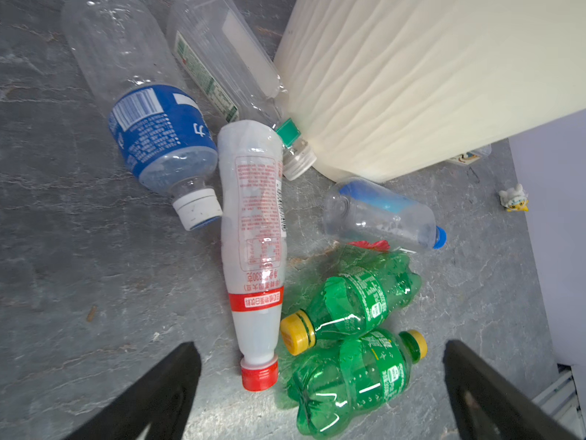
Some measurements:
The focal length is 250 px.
Question: Moving at the same steady speed straight from the camera, which could the gripper reach first, the blue cap located at (442, 233) or the red-capped white bottle located at (254, 249)?
Answer: The red-capped white bottle

Question: When the wrist drifts left in the image from above the red-capped white bottle located at (254, 249), is it going away from or toward the blue cap located at (442, 233)?
Answer: Away from

